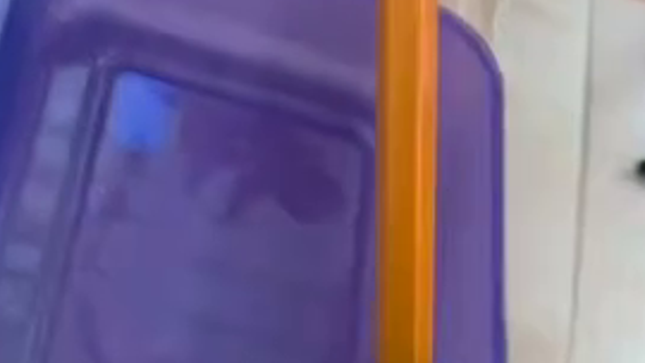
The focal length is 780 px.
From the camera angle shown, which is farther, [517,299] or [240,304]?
[517,299]

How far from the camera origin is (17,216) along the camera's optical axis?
8.03 inches

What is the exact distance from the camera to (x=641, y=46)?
1.115 ft

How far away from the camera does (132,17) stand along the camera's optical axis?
0.240m

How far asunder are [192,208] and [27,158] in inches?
1.80

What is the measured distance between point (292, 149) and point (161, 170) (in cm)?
4.3

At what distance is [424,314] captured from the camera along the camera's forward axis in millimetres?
98

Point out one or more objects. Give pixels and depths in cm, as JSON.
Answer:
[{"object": "orange pencil", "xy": [404, 359], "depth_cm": 9.7}]

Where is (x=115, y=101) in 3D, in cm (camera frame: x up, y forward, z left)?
(2.2, 23.0, 6.0)

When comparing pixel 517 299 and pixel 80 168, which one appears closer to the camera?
pixel 80 168

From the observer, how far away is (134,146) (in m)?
0.225

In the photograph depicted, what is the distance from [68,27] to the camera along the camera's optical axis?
23.2cm

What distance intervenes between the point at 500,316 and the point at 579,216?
88 mm

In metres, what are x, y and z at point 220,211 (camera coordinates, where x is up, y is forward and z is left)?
(-0.009, 0.226, 0.029)

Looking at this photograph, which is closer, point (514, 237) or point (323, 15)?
point (323, 15)

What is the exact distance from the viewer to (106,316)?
200 mm

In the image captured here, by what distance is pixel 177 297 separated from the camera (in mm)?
210
